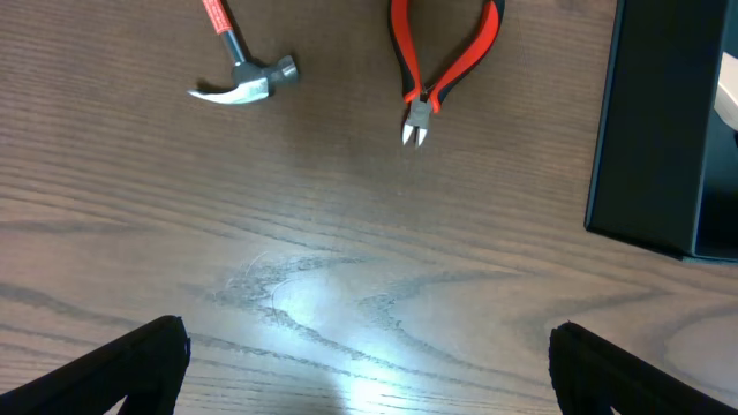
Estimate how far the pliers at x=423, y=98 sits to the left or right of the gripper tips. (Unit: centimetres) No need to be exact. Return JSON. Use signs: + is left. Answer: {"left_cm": -3}
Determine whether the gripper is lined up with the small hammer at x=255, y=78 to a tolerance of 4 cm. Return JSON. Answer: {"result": false}
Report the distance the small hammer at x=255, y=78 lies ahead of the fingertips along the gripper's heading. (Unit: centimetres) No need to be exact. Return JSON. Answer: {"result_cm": 16}
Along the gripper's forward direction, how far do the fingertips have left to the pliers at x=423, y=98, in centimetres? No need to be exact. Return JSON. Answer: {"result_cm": 17}
